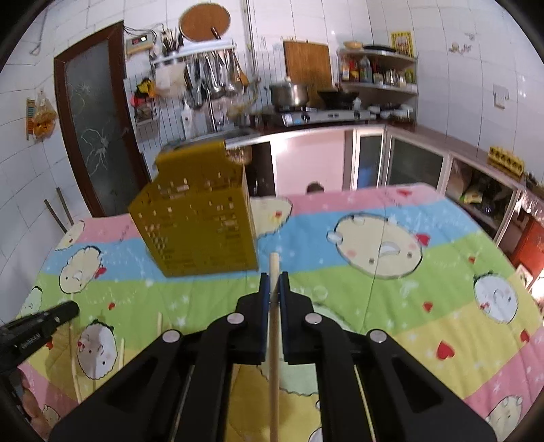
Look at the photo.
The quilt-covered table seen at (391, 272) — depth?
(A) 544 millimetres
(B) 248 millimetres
(B) 248 millimetres

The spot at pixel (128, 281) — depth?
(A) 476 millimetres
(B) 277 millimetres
(B) 277 millimetres

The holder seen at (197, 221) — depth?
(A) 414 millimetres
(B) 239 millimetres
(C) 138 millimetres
(B) 239 millimetres

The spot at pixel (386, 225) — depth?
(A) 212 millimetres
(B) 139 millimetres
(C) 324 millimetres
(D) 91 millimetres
(C) 324 millimetres

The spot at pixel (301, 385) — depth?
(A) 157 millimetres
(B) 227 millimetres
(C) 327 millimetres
(A) 157 millimetres

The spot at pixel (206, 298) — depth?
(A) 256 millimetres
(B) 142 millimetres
(A) 256 millimetres

